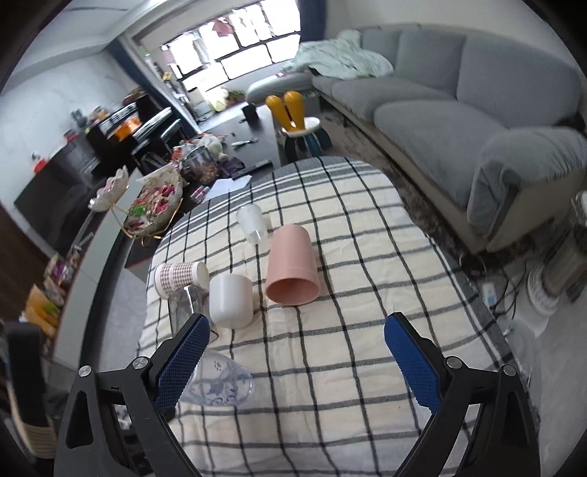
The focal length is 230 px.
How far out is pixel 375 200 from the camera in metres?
0.404

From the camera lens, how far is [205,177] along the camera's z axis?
0.809 metres

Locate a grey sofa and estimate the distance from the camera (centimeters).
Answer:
(459,110), 71.1 centimeters

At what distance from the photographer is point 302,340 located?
0.964 ft

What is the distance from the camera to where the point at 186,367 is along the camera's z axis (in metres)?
0.080

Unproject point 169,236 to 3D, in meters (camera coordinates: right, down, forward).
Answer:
(-0.346, -0.044, 0.542)

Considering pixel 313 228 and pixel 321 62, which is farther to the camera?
pixel 321 62

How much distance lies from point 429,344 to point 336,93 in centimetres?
171.1

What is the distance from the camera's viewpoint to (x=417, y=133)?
0.670m

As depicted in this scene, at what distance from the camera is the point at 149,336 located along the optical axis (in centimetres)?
36.5

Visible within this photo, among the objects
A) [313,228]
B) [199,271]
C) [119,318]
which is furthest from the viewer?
[119,318]

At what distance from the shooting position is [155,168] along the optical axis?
1979 millimetres

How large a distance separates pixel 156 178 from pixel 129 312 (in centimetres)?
94.4

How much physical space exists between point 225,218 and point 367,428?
488mm

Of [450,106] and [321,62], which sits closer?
[450,106]

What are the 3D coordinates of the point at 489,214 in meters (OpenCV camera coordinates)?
(0.504, -0.099, 0.425)

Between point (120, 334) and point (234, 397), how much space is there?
1398 mm

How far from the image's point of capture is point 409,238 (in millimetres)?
335
